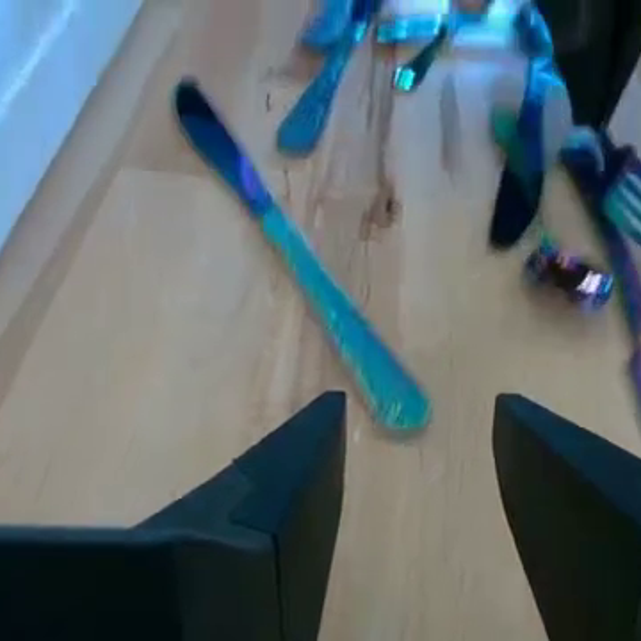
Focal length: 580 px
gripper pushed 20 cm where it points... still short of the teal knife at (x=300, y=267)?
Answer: no
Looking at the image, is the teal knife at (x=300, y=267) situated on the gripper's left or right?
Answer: Left, that's it.
